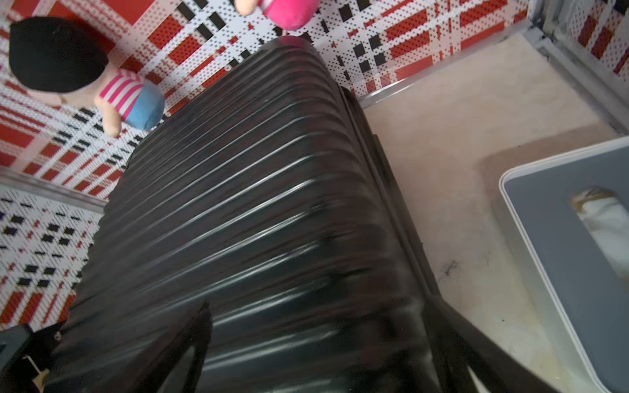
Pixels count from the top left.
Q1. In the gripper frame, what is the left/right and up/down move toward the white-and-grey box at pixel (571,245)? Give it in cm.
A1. 22.1 to the right and 3.4 down

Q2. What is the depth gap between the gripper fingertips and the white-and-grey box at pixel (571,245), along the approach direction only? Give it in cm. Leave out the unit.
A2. 9.0

